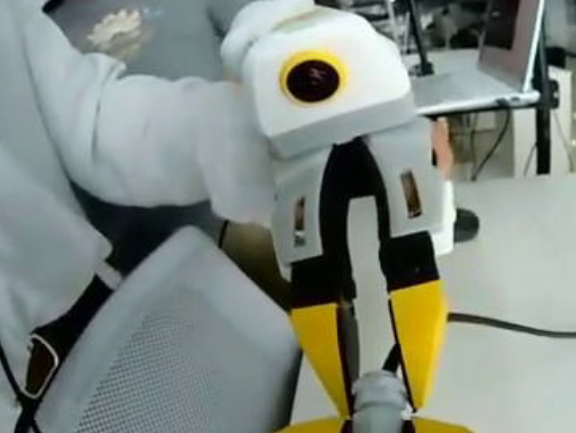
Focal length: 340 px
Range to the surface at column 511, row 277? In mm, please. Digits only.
307

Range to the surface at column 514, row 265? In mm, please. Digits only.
322

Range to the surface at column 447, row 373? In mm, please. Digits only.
246

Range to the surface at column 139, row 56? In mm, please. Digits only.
452

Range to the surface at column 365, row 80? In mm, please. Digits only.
127

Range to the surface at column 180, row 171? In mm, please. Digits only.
283

